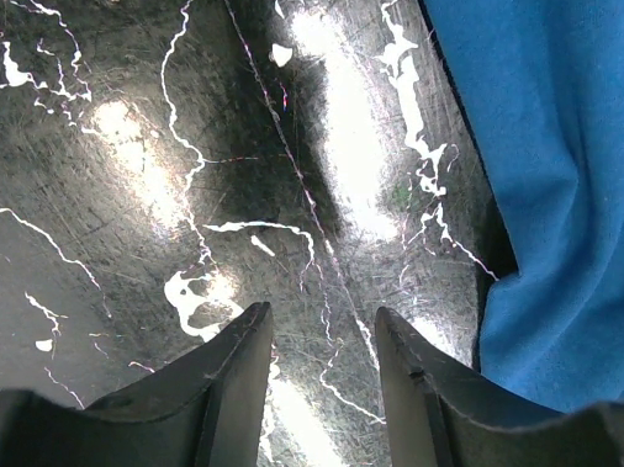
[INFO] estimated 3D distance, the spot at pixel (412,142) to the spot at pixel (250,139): 2.1 inches.
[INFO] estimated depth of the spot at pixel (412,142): 6.5 inches.
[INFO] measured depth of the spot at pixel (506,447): 1.7 inches.
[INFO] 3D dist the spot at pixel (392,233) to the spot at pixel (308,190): 1.4 inches.
